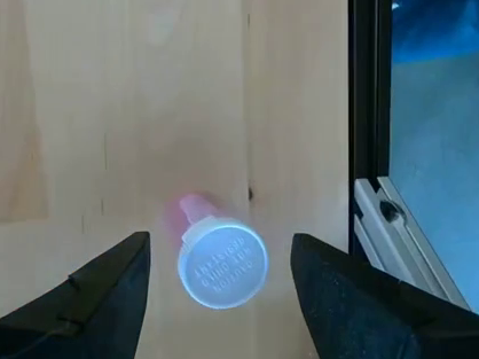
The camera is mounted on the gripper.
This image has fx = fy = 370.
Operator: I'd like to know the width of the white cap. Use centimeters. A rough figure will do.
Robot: 3
